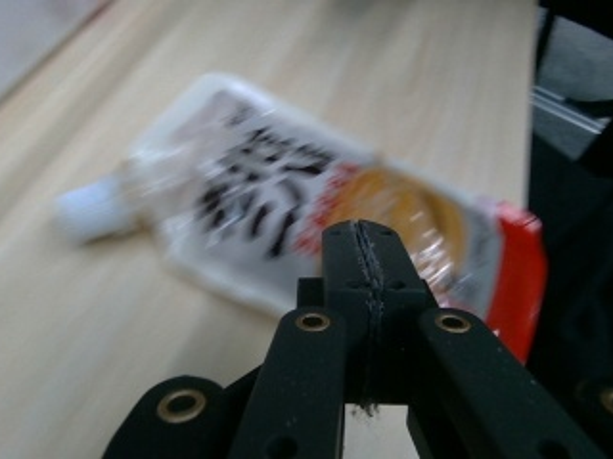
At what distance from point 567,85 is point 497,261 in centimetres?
140.8

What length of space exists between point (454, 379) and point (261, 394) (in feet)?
0.087

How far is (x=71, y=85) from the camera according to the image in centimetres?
17.5

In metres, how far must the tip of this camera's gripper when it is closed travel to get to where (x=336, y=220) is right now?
0.036

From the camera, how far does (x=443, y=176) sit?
0.193 meters

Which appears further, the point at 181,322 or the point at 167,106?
the point at 167,106

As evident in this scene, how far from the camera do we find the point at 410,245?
148mm

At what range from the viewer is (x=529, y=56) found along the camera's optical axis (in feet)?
0.824

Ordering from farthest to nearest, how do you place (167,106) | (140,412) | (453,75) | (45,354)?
(453,75) → (167,106) → (45,354) → (140,412)

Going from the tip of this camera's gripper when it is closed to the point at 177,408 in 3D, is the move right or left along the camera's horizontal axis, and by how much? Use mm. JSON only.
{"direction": "left", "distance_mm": 31}

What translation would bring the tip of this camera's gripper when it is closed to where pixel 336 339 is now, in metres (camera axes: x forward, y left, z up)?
(-0.048, 0.009, -0.010)

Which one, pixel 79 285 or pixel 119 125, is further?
pixel 119 125

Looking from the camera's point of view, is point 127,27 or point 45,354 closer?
point 45,354

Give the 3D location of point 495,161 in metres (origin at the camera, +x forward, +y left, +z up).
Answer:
(0.205, -0.095, 0.034)

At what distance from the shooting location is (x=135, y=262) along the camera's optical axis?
147 mm

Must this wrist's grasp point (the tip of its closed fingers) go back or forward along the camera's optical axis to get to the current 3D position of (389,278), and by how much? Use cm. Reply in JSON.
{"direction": "back", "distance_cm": 3.4}

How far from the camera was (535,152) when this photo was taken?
30.6 cm

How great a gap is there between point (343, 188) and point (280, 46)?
0.325 feet

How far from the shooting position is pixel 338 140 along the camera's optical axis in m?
0.180

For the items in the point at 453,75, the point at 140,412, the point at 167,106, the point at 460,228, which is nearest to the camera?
the point at 140,412

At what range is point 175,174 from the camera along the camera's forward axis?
150mm

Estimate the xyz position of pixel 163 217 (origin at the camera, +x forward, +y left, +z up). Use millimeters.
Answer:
(149, 50, 4)

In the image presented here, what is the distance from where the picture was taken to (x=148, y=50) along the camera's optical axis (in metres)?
0.192

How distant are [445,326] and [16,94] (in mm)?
184

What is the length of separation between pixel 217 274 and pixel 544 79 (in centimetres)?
141.8

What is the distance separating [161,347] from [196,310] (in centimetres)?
1.6

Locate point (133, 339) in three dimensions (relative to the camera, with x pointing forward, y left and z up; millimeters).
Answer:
(136, 56, -36)
